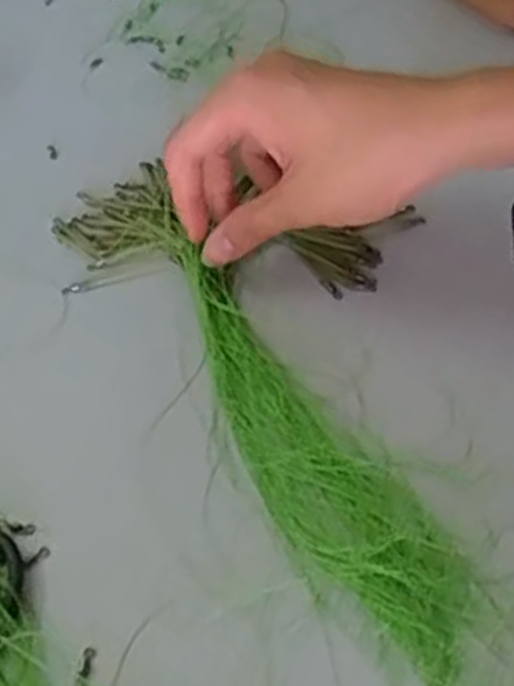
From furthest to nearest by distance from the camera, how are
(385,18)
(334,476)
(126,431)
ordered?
1. (385,18)
2. (126,431)
3. (334,476)

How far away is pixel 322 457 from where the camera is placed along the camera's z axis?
38.3 cm

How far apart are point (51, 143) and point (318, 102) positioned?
0.804 feet

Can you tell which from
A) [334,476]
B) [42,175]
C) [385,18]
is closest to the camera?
[334,476]

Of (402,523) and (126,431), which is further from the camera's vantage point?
(126,431)

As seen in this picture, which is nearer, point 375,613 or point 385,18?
point 375,613

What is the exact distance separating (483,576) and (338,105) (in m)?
0.192

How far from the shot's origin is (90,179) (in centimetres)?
53.0

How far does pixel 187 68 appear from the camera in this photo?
1.965ft

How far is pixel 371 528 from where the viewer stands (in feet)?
1.178

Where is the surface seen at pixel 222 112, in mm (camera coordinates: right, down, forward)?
(-15, -102, 393)

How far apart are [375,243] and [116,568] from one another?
20.2 centimetres

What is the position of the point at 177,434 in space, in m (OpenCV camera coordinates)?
(-0.034, 0.038, 0.406)

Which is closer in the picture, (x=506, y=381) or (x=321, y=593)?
(x=321, y=593)

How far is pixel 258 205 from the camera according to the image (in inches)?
16.03

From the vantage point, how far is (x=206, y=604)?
0.355 metres

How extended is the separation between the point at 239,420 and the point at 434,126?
151mm

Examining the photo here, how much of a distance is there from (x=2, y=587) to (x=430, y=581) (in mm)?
160

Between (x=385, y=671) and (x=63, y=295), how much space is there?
9.57 inches

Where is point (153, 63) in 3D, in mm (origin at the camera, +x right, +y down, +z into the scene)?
(-72, -193, 609)

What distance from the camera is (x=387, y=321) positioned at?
0.428 meters

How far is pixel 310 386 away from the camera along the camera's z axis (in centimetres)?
41.2

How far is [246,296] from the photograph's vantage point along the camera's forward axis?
44.8 centimetres
